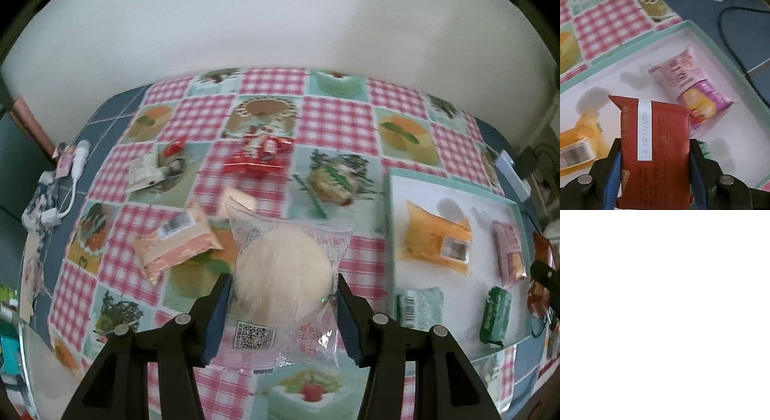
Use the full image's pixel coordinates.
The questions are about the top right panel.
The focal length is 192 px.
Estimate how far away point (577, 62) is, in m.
0.298
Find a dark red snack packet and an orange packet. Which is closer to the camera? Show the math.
Dark red snack packet: pixel (655, 154), depth: about 10.1 cm
Orange packet: pixel (563, 147), depth: about 19.1 cm
Comparison: 10.1 < 19.1
Closer to the camera: dark red snack packet
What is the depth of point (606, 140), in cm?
23.5
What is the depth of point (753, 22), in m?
0.285
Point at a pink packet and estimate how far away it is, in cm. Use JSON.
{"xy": [690, 88], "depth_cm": 20.7}
